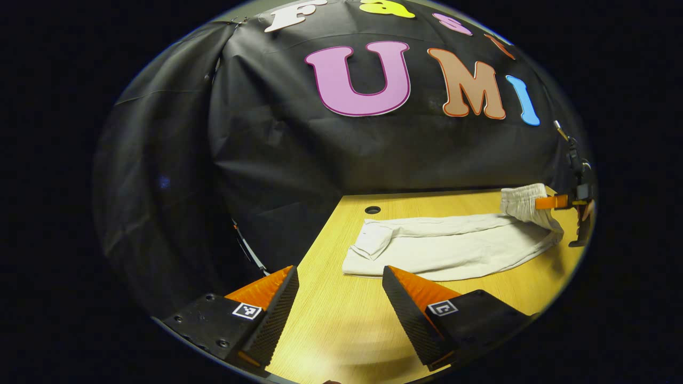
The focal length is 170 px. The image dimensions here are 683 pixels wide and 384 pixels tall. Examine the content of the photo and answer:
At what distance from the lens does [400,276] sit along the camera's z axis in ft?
0.375

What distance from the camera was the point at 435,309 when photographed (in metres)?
0.059

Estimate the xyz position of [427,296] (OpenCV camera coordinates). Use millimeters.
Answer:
(55, 74, 80)

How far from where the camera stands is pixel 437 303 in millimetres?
64

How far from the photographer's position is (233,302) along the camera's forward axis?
63 millimetres

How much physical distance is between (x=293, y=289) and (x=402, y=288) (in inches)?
3.29

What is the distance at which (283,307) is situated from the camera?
0.087 meters

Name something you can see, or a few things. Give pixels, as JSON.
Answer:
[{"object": "cuffs", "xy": [373, 240]}]

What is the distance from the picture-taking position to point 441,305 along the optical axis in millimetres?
61

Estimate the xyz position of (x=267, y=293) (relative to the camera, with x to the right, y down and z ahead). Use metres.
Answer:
(-0.049, 0.074, 0.087)

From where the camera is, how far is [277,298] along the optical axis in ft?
0.271

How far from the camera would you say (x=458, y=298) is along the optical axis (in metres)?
0.062
